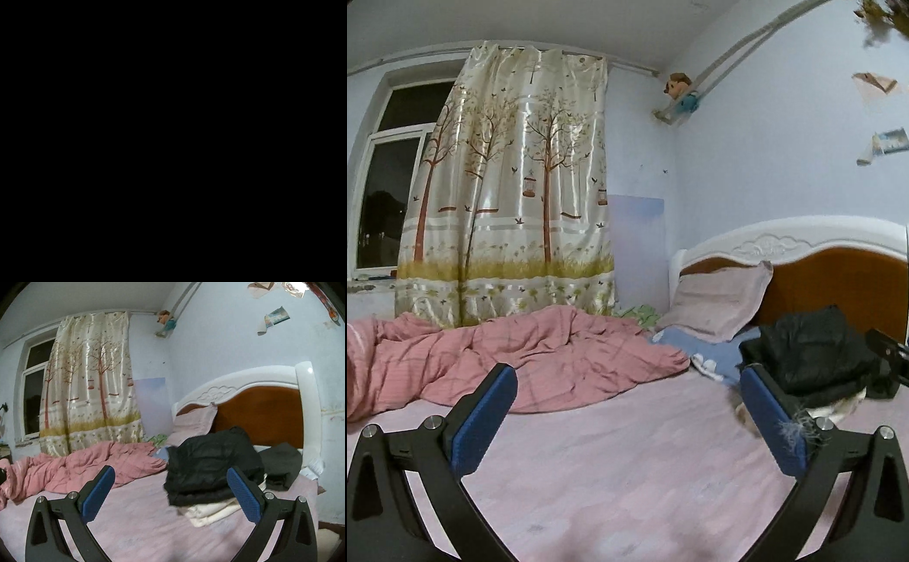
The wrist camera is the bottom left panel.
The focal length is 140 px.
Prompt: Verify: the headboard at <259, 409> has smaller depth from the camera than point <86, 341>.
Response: Yes

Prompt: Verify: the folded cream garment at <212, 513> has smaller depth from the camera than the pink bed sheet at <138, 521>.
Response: Yes

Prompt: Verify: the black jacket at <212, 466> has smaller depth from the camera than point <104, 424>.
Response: Yes

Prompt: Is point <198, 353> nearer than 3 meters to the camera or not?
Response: Yes

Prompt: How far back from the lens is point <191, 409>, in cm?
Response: ~124.3 centimeters

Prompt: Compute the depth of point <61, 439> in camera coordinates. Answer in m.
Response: ~0.993 meters

